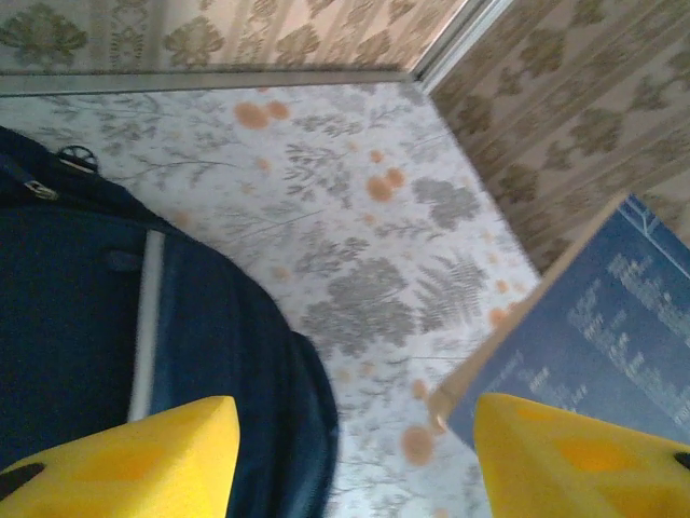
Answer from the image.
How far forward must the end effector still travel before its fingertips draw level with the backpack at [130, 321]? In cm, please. Still 13.5cm.
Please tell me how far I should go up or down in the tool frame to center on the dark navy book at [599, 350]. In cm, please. It's 3.7cm down in the gripper's frame.
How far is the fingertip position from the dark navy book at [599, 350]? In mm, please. About 129mm straight-line.
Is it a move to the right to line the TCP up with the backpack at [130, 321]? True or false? False
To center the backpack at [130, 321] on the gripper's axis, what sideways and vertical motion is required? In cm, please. Move the gripper 13.0cm left and 6.8cm down.
